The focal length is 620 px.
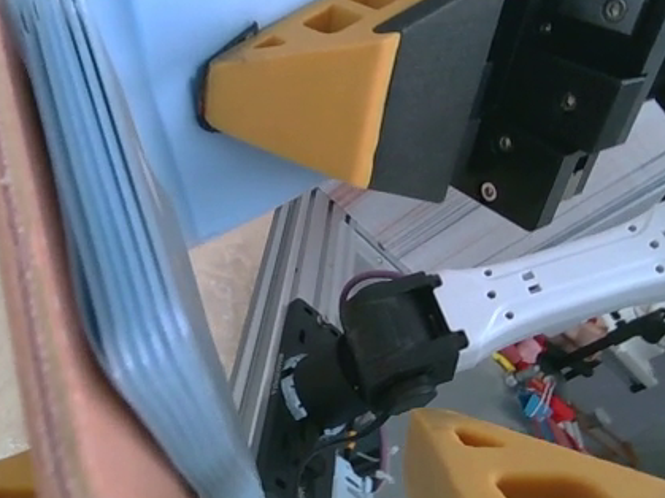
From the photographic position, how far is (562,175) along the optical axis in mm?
162

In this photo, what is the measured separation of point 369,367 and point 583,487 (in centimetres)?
37.4

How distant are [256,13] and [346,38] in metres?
0.021

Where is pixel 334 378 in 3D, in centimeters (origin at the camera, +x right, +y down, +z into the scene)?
(0.0, 9.9, 48.4)

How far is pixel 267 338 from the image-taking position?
542mm

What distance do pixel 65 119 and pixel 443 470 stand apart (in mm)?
59

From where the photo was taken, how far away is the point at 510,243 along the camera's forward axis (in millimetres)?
799

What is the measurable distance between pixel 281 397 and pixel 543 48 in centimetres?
39.5

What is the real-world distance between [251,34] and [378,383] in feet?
1.123

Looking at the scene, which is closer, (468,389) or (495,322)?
(495,322)

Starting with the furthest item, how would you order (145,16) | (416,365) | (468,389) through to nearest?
(468,389) → (416,365) → (145,16)

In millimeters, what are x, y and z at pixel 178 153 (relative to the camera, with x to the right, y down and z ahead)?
(-35, -22, 136)

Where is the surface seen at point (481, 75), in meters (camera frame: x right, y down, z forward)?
(0.037, -0.044, 0.158)

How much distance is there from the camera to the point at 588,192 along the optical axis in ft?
2.257

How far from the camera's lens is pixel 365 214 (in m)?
0.796

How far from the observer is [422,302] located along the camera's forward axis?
45.2 centimetres

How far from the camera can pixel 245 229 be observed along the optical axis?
606mm

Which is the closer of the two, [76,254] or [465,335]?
[76,254]

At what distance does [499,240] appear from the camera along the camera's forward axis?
0.798 m

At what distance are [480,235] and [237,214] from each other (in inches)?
26.49

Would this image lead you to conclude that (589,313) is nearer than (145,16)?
No

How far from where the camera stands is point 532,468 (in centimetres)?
7.6

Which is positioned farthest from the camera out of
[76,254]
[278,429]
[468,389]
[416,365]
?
[468,389]
